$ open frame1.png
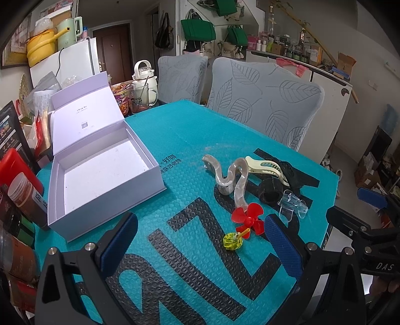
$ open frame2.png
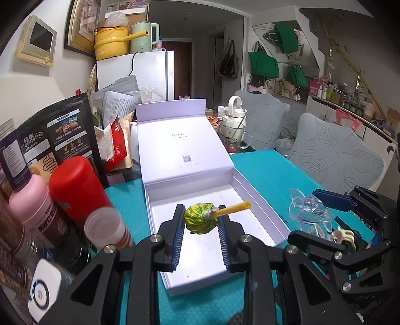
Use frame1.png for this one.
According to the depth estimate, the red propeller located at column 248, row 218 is 19.7 centimeters from the camera.
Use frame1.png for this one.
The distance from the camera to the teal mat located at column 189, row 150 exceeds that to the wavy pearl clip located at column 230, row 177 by 10.8 centimeters.
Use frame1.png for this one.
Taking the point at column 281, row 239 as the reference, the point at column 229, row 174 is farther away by 16.7 centimeters.
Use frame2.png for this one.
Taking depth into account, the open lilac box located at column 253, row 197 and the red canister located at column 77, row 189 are 34.0 centimeters apart.
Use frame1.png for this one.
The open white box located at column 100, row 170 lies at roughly 29.7 centimeters from the camera.
